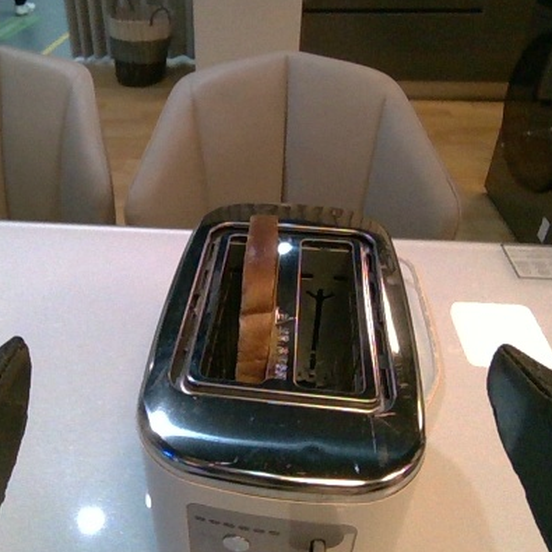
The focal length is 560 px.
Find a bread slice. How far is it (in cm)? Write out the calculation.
Position in the image: (257, 299)
Endpoints: (242, 297), (275, 299)
Apparent size = √((275 - 242)² + (299 - 297)²) = 33 px
Physical size ≈ 1.9 cm
Depth = focal length × physical size / apparent size = 560 × 1.9 / 33 = 32.2 cm
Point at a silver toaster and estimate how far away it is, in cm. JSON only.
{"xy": [289, 383], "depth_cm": 29.7}
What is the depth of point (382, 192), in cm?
85.6
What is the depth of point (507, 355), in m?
0.095
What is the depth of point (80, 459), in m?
0.474
